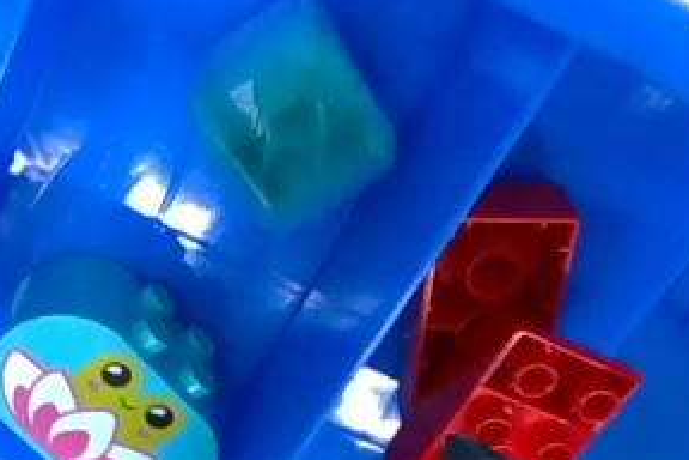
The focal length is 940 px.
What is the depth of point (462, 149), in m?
0.177
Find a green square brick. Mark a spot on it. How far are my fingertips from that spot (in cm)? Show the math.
Where the fingertips would meet: pixel (186, 452), depth ≈ 14.9 cm
Green square brick: pixel (285, 104), depth ≈ 19.2 cm
Forward = object depth − fingertip depth = 19.2 − 14.9 = 4.3 cm
Right of the fingertips ≈ 1.9 cm
Down from the fingertips ≈ -6.6 cm
Straight-line distance = √(forward² + right² + down²) = √(4.3² + 1.9² + (-6.6)²) = 8.1 cm
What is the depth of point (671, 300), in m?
0.233
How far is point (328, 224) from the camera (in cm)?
23.0
